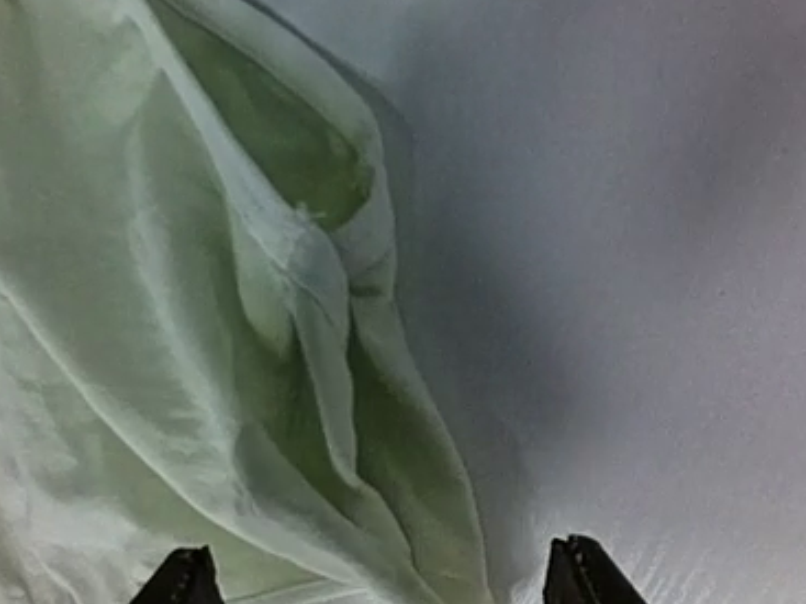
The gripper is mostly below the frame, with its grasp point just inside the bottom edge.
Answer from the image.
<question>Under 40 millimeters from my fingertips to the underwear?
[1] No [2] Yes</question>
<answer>1</answer>
